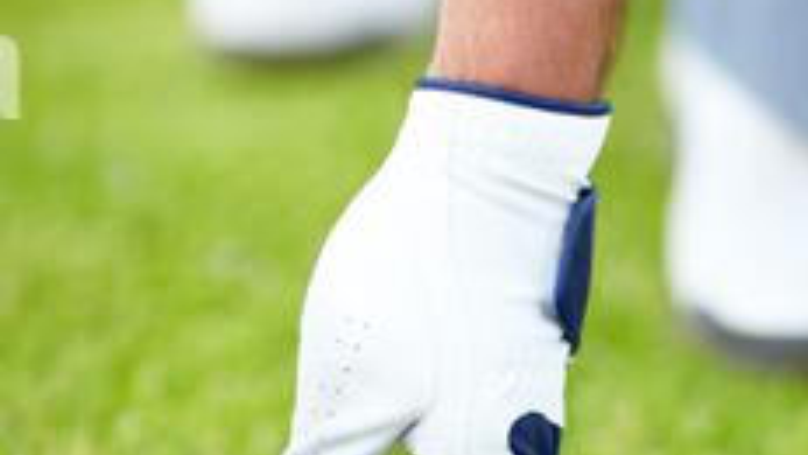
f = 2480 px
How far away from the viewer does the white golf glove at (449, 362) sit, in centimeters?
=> Around 67.1 cm.
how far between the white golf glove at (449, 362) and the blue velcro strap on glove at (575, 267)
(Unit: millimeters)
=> Around 45 mm.
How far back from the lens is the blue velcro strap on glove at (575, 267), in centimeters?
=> Around 68.1 cm.
